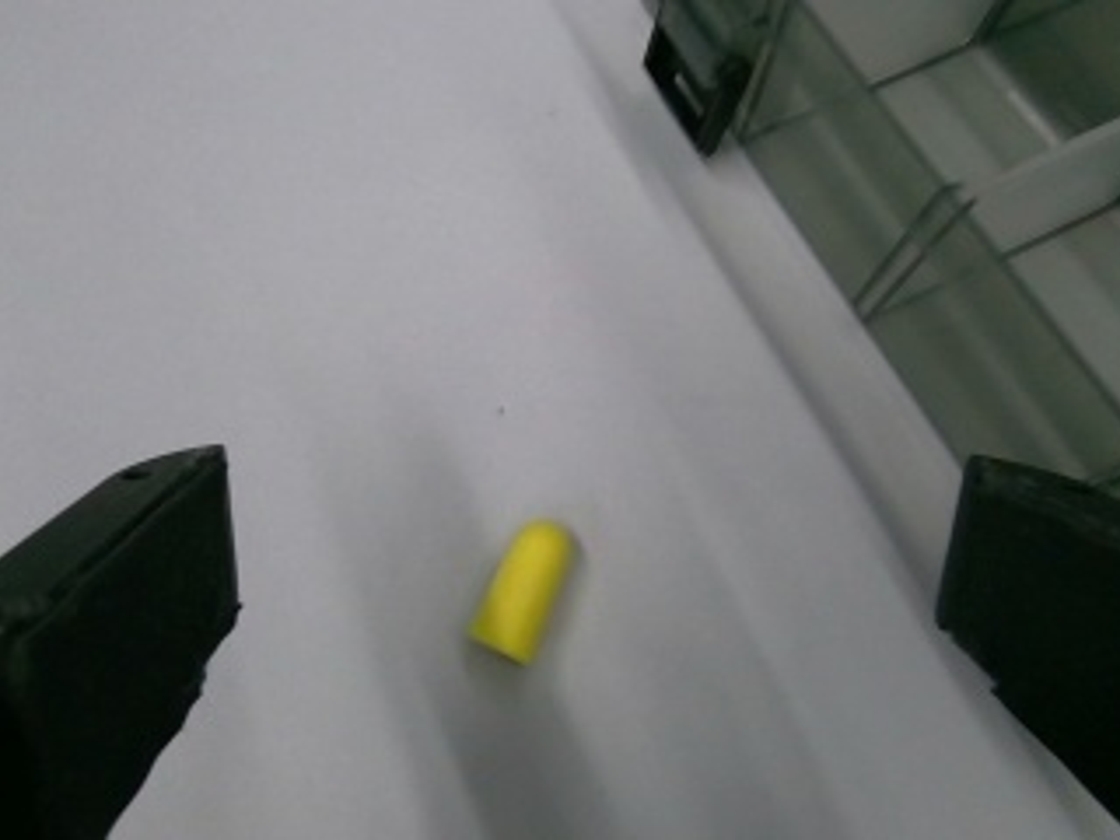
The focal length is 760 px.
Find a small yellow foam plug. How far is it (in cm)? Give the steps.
Location: (509, 624)
Edges: (498, 654), (554, 522)
Span in pixels = sqrt((554 - 498)^2 + (654 - 522)^2) = 143 px
Physical span ≈ 2.5 cm
Depth = focal length * physical span / span in pixels = 760 * 2.5 / 143 = 13.3 cm
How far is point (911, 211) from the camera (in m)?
0.122
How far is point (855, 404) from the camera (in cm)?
14.9
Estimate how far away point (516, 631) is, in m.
0.128
